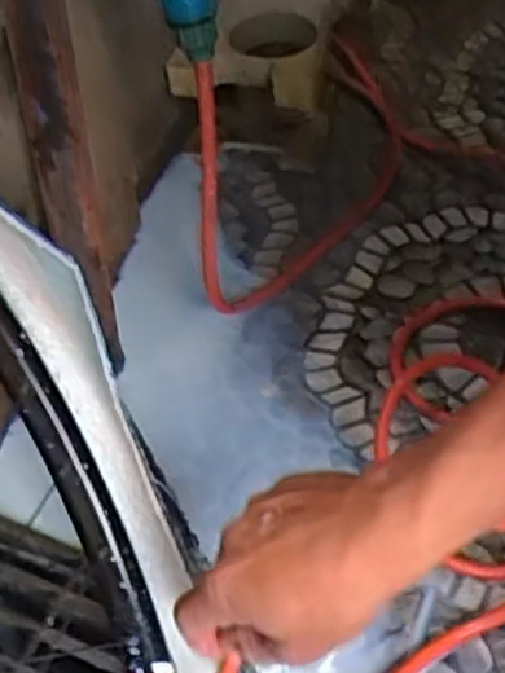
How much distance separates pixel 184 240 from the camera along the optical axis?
105.5 cm

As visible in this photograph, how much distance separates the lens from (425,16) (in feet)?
4.111

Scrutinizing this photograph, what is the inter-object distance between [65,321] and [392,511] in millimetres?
294

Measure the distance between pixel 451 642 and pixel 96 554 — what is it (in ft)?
0.812

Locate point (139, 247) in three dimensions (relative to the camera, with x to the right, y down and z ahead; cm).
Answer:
(-11.8, -9.3, 100.7)

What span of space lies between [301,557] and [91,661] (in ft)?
0.925

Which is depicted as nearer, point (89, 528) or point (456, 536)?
point (456, 536)

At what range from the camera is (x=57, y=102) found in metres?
0.662

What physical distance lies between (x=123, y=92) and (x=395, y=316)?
1.194 ft

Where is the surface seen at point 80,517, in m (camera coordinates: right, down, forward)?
(-0.111, 0.116, 0.631)

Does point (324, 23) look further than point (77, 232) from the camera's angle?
Yes

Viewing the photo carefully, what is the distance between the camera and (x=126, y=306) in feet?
3.120

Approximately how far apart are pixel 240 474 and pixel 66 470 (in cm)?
20.6

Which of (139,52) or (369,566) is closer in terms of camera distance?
(369,566)

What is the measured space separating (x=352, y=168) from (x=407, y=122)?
0.123 metres

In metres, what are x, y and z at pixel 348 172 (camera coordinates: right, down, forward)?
(0.104, -0.177, 1.043)

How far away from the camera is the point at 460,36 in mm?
1216

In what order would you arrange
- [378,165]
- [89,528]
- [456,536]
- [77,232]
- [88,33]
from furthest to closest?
[378,165] > [88,33] > [77,232] > [89,528] > [456,536]

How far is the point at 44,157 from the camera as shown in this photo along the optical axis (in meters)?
0.690

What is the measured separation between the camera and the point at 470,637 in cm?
67.0

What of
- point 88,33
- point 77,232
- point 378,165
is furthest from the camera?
point 378,165

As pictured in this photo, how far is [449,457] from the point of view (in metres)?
0.457

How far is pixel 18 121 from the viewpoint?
0.722m
